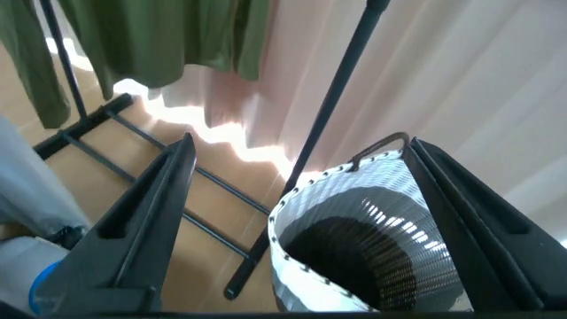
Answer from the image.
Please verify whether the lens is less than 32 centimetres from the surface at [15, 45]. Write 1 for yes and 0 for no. 0
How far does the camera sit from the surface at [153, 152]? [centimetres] 94.9 centimetres
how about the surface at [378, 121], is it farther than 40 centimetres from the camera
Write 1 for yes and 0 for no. 1
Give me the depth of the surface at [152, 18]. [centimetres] 56.5 centimetres
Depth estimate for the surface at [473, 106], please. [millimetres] 634 millimetres
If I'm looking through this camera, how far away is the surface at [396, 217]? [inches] 28.4 inches
